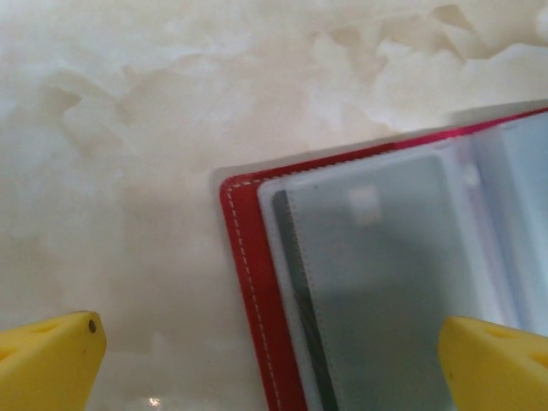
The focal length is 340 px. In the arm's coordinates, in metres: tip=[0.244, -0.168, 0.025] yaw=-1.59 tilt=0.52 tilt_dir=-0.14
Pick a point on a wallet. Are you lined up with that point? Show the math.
Wallet: pixel (364, 246)
Going straight down, the gripper lands at: (269, 323)
Gap right in the image ≈ 0.028 m
Gap up in the image ≈ 0.024 m
Image right, in the arm's axes = (cos(yaw), sin(yaw)) = (cos(-1.59), sin(-1.59)) = (-0.019, -1.000)
Image up, in the arm's axes = (-sin(yaw), cos(yaw)) = (1.000, -0.019)
Move = gap right × image right + gap up × image up = 0.028 × (-0.019, -1.000) + 0.024 × (1.000, -0.019) = (0.023, -0.028) m
Goal = tip + move = (0.244, -0.168) + (0.023, -0.028) = (0.267, -0.196) m
Distance to move = √(0.023² + (-0.028)²) = 0.036 m
Lined up (within 0.02 m)? 0.036 ≥ 0.02, so no
